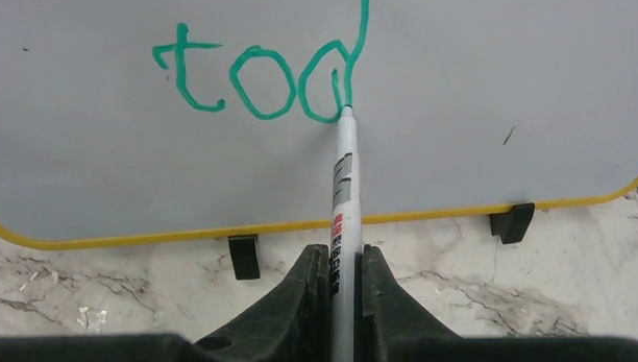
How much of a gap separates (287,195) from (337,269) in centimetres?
9.8

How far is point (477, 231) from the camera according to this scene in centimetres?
28.0

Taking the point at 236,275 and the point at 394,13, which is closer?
the point at 394,13

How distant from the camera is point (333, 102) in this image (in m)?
0.19

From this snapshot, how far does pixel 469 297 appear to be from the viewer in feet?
0.90

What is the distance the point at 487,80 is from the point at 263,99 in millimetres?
95

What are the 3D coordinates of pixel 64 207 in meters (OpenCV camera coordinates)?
(-0.116, 0.012, 0.218)

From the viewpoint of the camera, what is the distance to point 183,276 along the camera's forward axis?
0.26 metres

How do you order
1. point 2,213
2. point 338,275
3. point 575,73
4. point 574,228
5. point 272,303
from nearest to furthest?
point 272,303, point 338,275, point 575,73, point 2,213, point 574,228

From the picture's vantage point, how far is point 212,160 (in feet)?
0.68

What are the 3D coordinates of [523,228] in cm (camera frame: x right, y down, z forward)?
(12.1, 2.8, 25.5)

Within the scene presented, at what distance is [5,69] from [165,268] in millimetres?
126

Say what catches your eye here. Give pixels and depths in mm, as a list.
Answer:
- grey marker (344, 186): 161 mm

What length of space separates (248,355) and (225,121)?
143 millimetres

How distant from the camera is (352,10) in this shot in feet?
0.54

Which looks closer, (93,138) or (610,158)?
(93,138)

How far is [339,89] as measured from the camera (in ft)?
0.61

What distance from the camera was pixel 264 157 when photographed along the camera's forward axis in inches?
8.24
